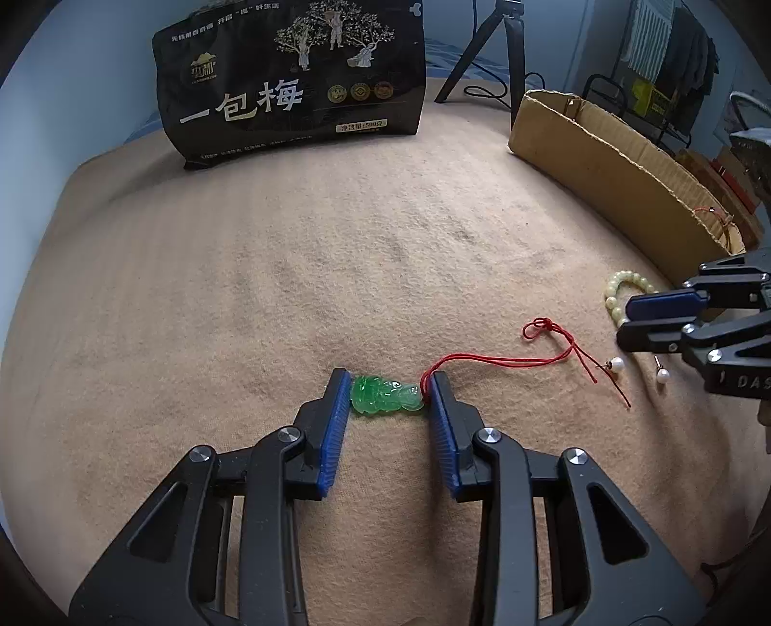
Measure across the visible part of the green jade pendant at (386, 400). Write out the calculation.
True span: about 1.4 cm
Edge pixels: (386, 378), (386, 413)
Apparent span = 413 - 378 = 35 px
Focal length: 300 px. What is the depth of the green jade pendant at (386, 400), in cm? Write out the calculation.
Distance = focal length * true span / apparent span = 300 * 1.4 / 35 = 12.0 cm
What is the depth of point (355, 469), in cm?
10.0
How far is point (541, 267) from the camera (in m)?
0.159
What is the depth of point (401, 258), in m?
0.157
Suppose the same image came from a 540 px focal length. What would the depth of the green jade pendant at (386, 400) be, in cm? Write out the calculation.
Distance = focal length * true span / apparent span = 540 * 1.4 / 35 = 21.6 cm
